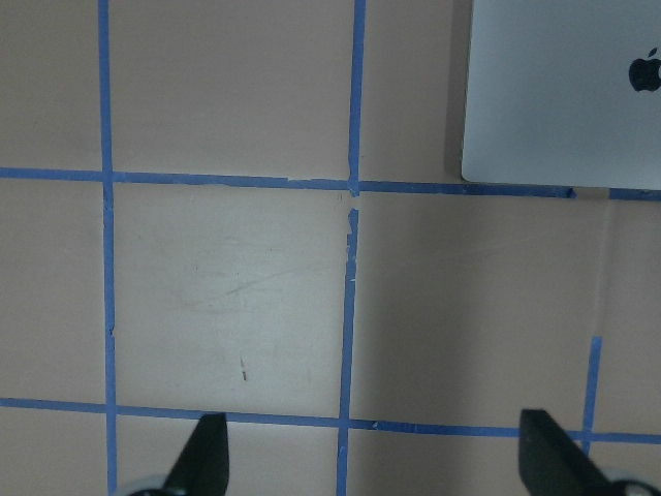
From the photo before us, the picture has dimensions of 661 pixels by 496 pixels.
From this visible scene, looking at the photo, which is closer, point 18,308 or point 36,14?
point 36,14

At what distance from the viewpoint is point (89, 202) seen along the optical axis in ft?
1.539

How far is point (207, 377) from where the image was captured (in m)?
0.487

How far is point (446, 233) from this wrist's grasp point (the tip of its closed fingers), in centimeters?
31.9

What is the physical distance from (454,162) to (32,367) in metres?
0.475

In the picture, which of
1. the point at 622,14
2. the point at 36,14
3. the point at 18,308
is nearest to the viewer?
the point at 622,14

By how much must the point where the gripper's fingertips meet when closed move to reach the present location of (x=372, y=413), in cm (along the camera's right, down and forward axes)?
(2.6, 11.0, 32.3)

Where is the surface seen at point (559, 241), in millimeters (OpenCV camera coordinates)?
(212, -6, 452)

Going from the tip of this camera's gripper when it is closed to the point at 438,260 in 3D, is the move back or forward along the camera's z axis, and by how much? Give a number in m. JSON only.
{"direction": "forward", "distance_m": 0.300}

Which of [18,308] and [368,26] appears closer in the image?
[368,26]

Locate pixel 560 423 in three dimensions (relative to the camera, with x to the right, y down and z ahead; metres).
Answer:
(0.224, 0.175, 0.474)

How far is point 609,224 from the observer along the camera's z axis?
447 mm

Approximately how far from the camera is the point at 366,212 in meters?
0.458

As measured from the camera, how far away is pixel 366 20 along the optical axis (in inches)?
17.14

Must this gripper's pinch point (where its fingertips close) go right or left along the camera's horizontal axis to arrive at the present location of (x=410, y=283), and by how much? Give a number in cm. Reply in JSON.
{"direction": "right", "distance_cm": 6.2}

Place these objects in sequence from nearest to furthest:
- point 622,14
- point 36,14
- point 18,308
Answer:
point 622,14, point 36,14, point 18,308

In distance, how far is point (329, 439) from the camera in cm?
48.9

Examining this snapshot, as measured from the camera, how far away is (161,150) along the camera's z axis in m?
0.460

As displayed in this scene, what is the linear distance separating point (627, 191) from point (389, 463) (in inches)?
13.81

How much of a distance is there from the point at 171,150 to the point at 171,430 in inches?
11.26

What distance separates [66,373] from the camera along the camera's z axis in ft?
1.618

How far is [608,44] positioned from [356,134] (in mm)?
234

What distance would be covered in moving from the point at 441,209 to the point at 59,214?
37.4 centimetres

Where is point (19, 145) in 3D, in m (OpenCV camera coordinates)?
(-0.309, -0.100, 0.465)

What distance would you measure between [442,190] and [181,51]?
0.912 ft

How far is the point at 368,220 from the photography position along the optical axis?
459 millimetres
